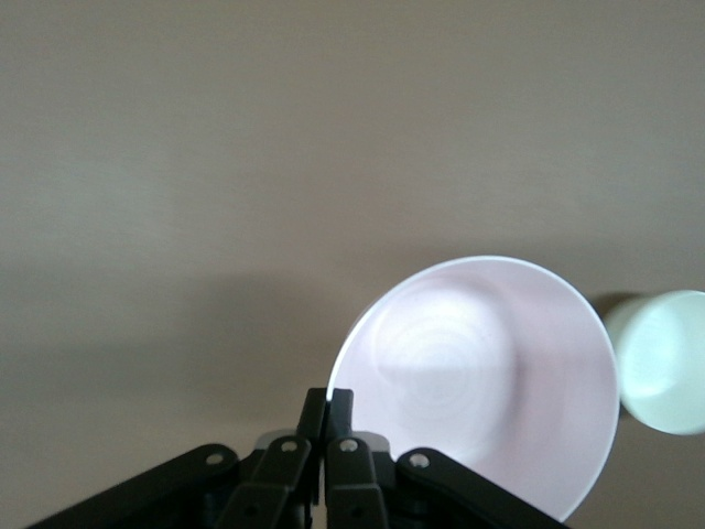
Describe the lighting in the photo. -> The lighting is dim and uneven, with bright glare inside the containers and soft shadows on the surface.
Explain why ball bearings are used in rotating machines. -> They reduce friction by letting parts roll rather than slide against each other.
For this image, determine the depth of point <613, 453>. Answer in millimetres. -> 383 millimetres.
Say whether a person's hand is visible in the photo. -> No, none is visible.
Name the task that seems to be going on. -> Possibly grasping or moving a container
